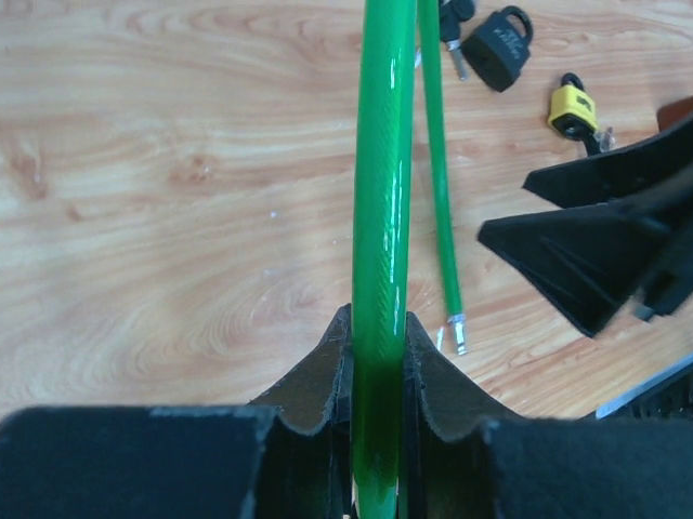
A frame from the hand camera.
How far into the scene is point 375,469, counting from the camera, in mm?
~104 millimetres.
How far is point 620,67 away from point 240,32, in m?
~0.424 metres.
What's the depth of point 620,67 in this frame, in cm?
~50.5 centimetres.
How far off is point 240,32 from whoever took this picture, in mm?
~335 millimetres.
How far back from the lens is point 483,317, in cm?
~38.4 centimetres.
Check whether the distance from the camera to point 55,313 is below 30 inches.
Yes.
